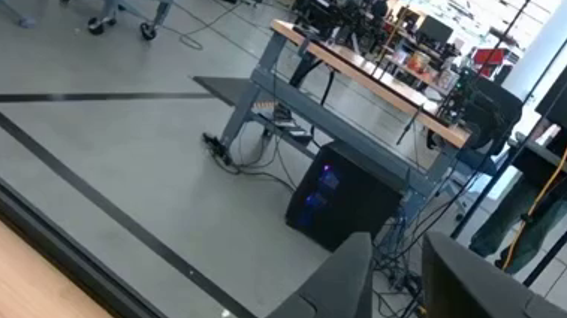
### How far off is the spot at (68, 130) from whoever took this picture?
2.27 metres

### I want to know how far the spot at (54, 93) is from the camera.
2.49 metres

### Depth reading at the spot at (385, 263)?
2.41 metres

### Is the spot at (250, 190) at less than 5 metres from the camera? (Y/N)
Y

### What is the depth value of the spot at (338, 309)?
0.07 metres

